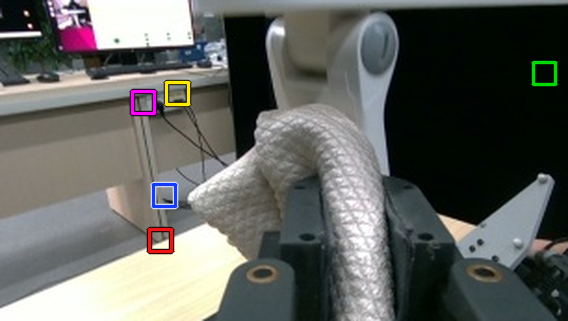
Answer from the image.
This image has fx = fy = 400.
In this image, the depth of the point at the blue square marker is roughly 7.7 ft.
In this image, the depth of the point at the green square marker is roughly 3.4 ft.
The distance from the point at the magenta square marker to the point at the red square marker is 2.1 ft.
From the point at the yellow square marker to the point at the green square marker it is 4.5 ft.
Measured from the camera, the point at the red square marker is 6.2 ft away.
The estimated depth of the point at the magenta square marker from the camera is 5.5 ft.
